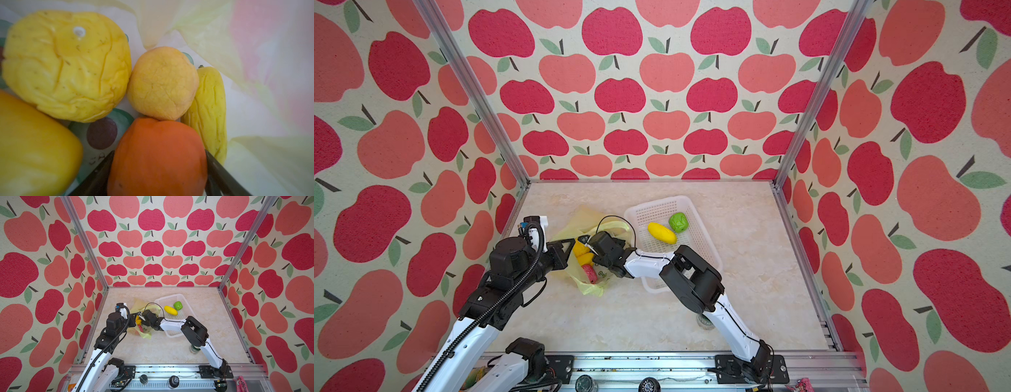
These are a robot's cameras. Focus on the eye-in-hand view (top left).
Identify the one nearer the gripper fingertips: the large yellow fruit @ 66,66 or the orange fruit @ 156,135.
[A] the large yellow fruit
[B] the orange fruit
[B] the orange fruit
